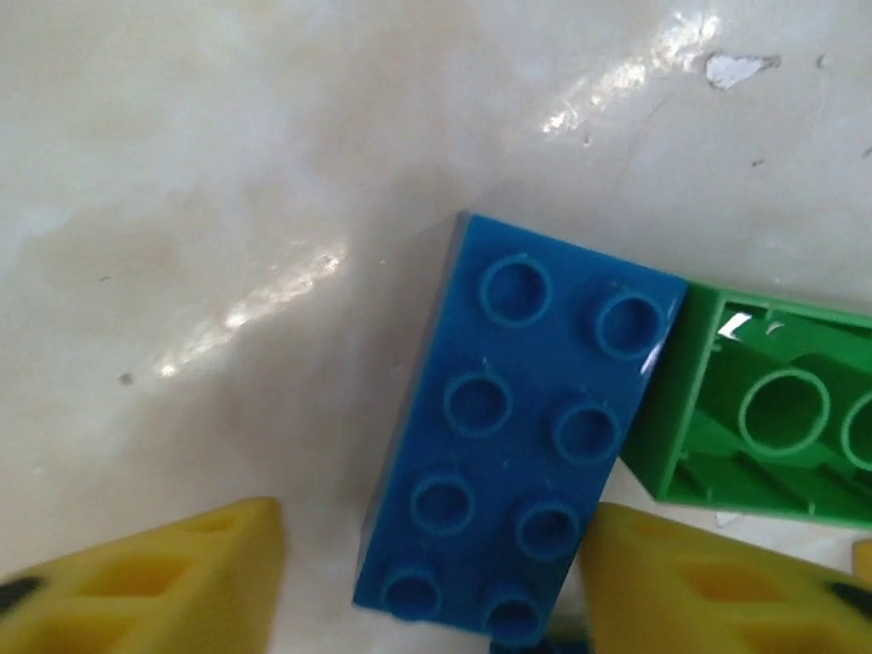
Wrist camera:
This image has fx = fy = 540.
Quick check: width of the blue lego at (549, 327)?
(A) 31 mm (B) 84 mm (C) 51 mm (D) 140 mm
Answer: A
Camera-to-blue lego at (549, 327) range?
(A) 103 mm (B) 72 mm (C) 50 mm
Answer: B
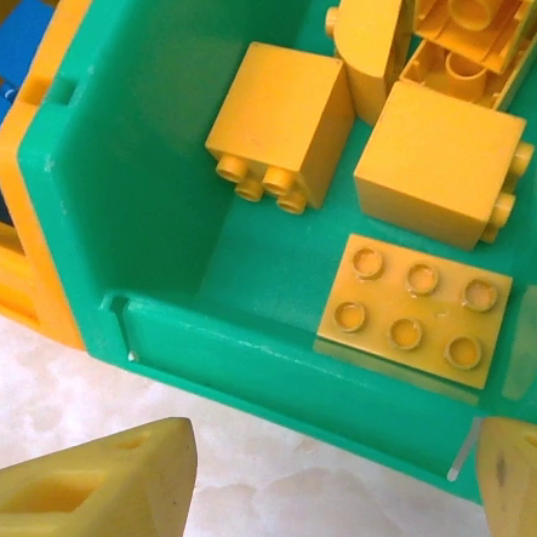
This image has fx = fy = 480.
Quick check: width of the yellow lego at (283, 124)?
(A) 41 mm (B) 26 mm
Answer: A
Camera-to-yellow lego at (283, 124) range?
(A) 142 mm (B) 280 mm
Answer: A
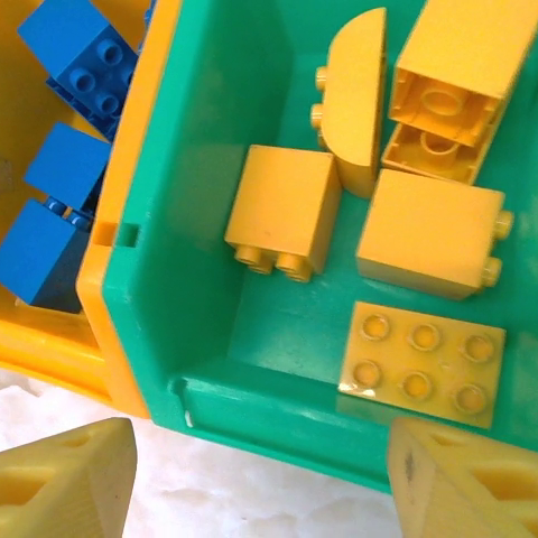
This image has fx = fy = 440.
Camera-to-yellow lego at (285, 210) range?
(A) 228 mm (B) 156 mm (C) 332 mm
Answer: B
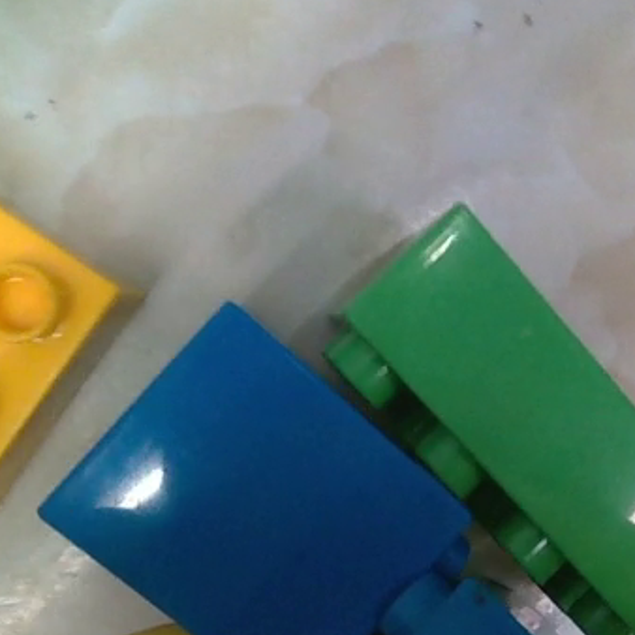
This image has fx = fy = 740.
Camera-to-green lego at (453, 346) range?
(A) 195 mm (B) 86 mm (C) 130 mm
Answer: B
